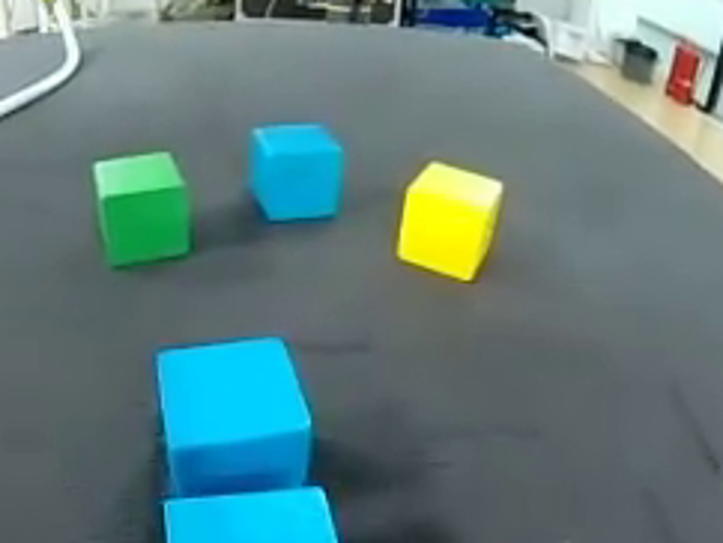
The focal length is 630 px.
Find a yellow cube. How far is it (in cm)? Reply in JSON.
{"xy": [449, 222], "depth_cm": 21.6}
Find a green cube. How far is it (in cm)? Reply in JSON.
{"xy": [141, 192], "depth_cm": 20.8}
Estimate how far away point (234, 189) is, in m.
0.27
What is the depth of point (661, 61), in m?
3.90
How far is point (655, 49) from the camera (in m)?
3.65
